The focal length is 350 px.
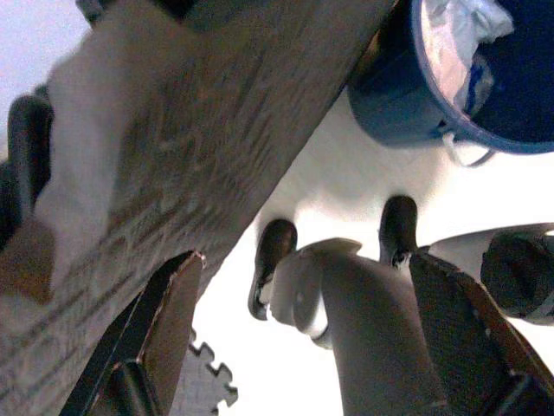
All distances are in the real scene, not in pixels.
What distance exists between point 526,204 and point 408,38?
481 mm

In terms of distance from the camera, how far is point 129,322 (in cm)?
7.5

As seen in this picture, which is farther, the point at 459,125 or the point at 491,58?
the point at 491,58

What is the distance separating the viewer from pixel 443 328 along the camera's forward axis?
92 millimetres

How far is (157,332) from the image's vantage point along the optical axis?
0.074 metres

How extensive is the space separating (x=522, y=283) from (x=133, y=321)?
39.5 centimetres

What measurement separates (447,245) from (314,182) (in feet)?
0.808

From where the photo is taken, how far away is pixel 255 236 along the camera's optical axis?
0.629 metres

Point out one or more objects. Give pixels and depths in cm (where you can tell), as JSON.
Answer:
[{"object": "brownish slab", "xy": [173, 156]}, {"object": "bin", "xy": [432, 104], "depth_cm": 39.7}]

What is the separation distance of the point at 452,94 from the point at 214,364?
58.9 centimetres

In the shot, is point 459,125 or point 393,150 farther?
point 393,150

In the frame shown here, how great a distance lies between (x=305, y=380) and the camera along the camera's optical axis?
64.9 centimetres

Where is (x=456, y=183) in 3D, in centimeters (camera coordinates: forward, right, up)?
(65.7, 32.9, 4.6)

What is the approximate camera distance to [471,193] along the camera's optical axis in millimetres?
662

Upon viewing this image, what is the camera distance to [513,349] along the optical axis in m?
0.069

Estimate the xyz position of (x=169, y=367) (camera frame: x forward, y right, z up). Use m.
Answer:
(0.080, -0.025, -0.036)

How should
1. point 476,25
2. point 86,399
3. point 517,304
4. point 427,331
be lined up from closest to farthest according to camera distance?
1. point 86,399
2. point 427,331
3. point 517,304
4. point 476,25

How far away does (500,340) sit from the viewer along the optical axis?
0.233 feet
